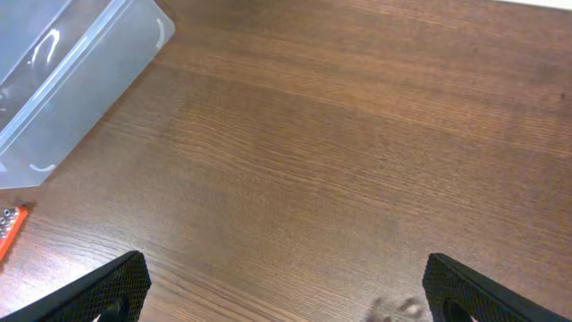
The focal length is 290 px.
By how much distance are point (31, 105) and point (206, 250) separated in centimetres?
23.8

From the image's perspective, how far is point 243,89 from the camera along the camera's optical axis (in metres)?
0.353

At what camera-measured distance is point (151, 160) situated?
37.0 centimetres

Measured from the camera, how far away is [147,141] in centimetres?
37.3

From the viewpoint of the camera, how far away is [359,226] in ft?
1.037

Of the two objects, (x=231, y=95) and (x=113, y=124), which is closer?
(x=231, y=95)

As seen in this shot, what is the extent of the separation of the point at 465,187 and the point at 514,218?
0.054 meters

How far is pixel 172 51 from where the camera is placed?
377 millimetres

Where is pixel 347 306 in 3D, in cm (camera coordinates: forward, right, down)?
(31.2, 6.9, 15.9)

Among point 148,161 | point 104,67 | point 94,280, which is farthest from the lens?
point 148,161

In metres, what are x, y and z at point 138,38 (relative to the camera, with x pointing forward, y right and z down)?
(0.330, -0.167, -0.139)

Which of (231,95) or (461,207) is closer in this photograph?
(461,207)

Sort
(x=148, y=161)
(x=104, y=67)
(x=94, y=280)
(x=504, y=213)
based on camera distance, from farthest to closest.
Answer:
(x=148, y=161) → (x=104, y=67) → (x=504, y=213) → (x=94, y=280)

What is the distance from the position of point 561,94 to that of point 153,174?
1.509 ft

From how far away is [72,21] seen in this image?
1.347 feet

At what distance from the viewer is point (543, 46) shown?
29.4 centimetres

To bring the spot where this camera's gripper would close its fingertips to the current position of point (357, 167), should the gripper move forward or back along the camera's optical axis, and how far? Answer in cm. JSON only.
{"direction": "forward", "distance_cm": 22.6}

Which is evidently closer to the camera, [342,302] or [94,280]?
[94,280]

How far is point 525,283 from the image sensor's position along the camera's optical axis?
28.2 cm

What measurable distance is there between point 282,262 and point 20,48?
480 millimetres

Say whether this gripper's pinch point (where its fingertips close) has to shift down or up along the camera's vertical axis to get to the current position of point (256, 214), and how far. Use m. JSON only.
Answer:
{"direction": "down", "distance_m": 0.028}

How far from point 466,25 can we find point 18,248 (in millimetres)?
633

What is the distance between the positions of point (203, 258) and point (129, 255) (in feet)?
0.919

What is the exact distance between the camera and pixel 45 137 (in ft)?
1.094

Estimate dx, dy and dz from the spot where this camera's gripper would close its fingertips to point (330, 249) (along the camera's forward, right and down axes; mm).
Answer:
(225, 52, 64)

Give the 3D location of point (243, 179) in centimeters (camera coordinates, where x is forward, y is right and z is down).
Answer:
(34.5, -4.7, 2.3)

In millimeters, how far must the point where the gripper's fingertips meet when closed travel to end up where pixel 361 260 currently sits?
246
